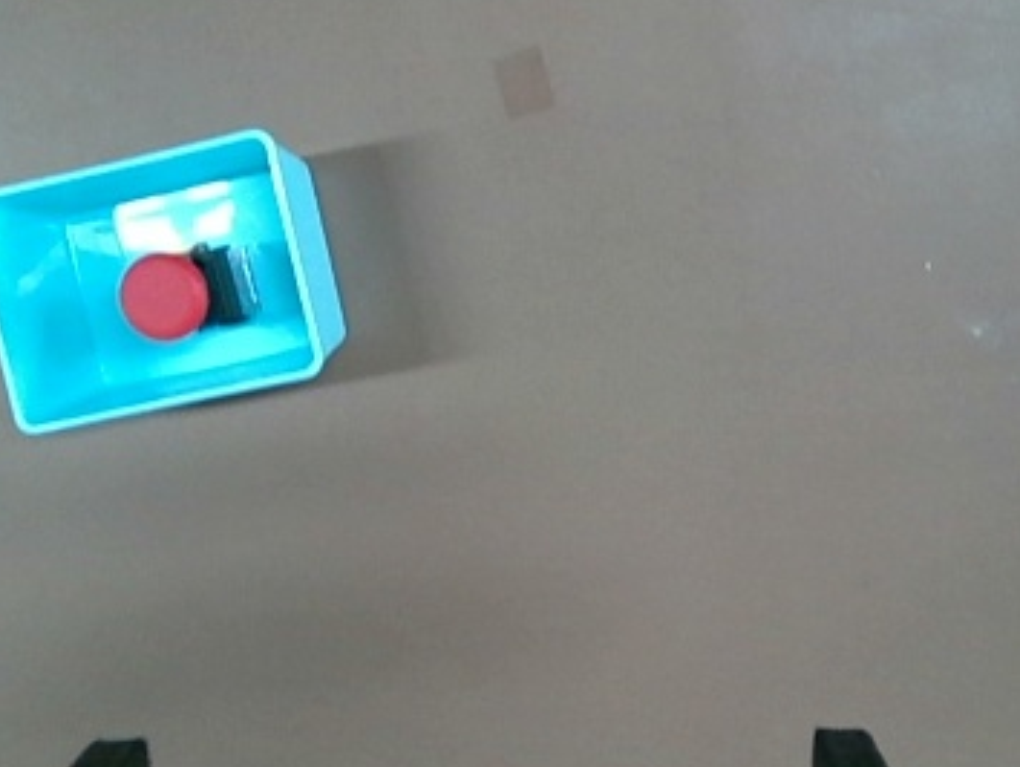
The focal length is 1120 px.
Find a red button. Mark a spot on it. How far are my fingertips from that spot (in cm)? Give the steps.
Where the fingertips would meet: at (489, 760), depth ≈ 16.4 cm
Red button: at (162, 284), depth ≈ 47.5 cm
Ahead = object depth − fingertip depth = 47.5 − 16.4 = 31.1 cm
Right of the fingertips ≈ -15.9 cm
Down from the fingertips ≈ -8.5 cm
Straight-line distance = √(ahead² + right² + down²) = √(31.1² + (-15.9)² + (-8.5)²) = 35.9 cm
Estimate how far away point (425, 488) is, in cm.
55.7
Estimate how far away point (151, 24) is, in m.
0.54
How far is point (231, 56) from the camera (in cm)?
54.2
